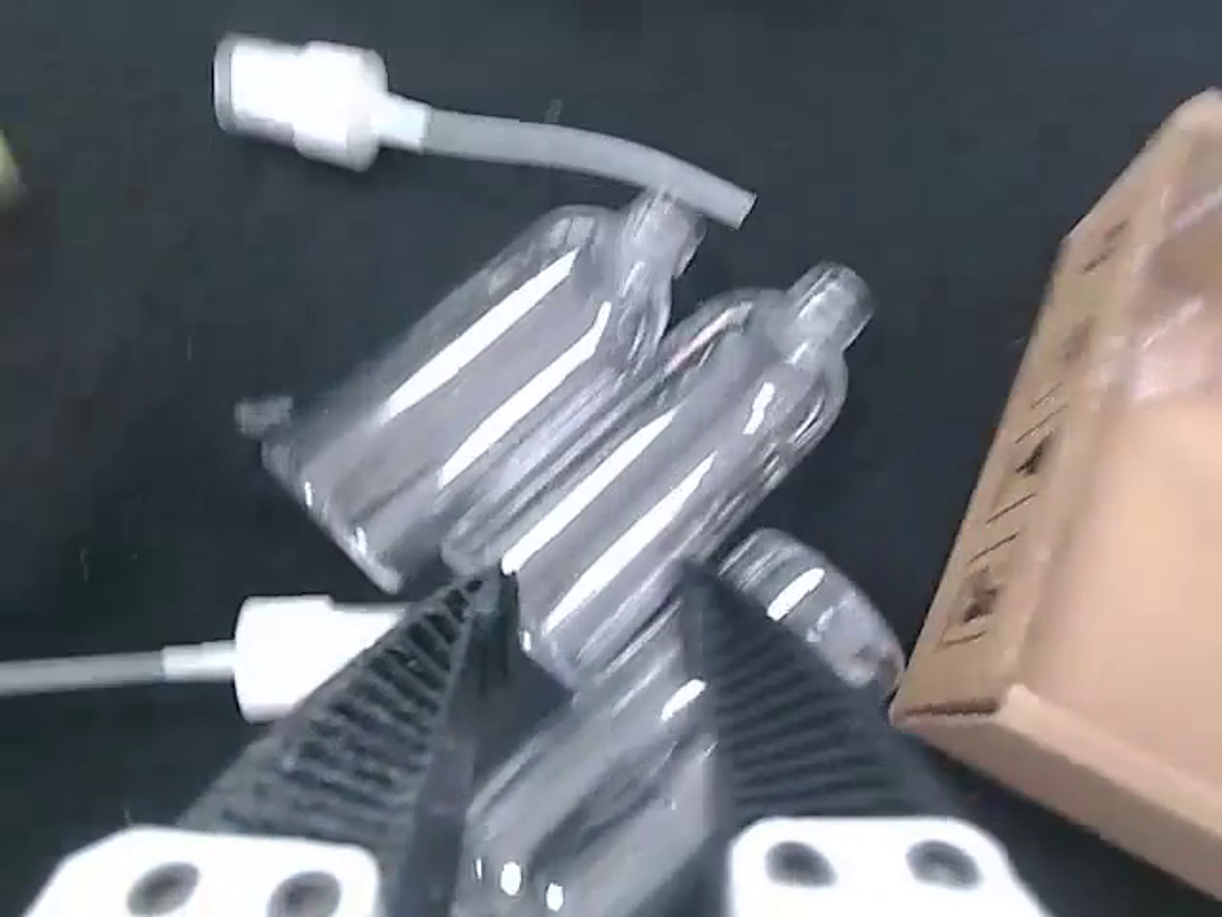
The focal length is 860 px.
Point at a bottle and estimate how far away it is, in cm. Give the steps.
Pixel: (739, 392)
Edge pixels: (622, 398), (745, 515)
Apparent span = sqrt((745 - 622)**2 + (515 - 398)**2) = 170 px
Actual span ~ 3.6 cm
Depth = focal length * actual span / apparent span = 860 * 3.6 / 170 = 18.2 cm
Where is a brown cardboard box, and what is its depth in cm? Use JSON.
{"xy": [1066, 667], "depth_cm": 20.9}
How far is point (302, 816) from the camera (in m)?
0.08
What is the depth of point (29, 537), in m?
0.20
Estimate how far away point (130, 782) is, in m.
0.19
